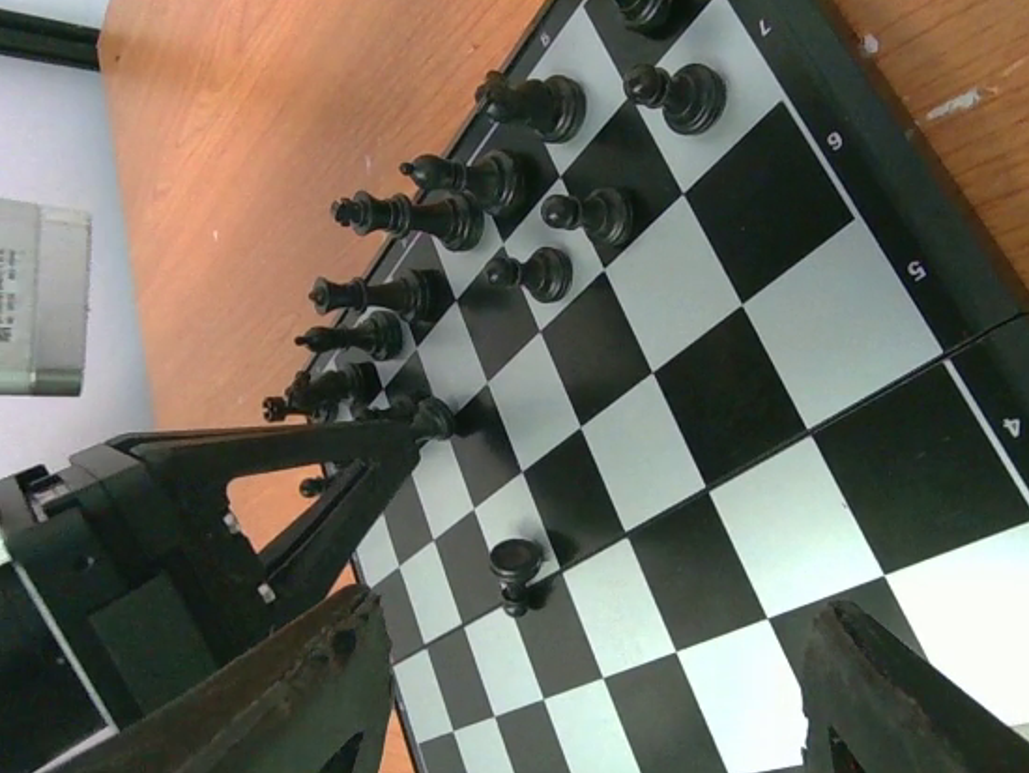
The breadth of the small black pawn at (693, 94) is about 1.2 cm.
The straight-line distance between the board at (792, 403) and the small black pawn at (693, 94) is 7.1 cm.
